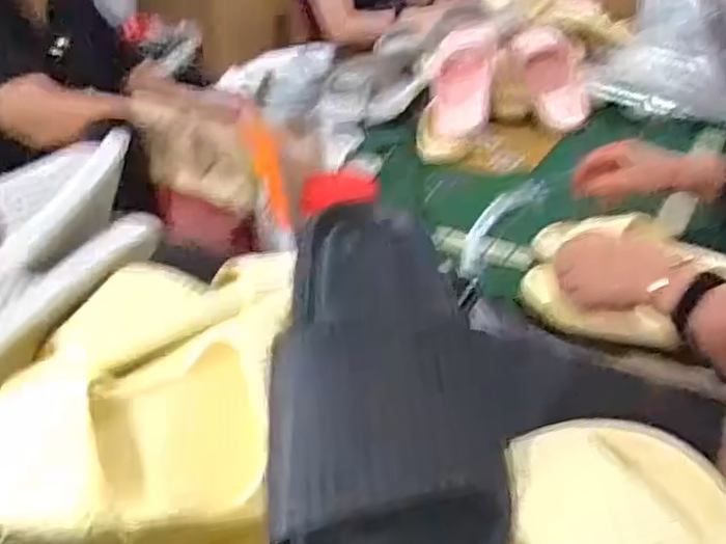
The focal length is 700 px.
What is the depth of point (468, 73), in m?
1.241
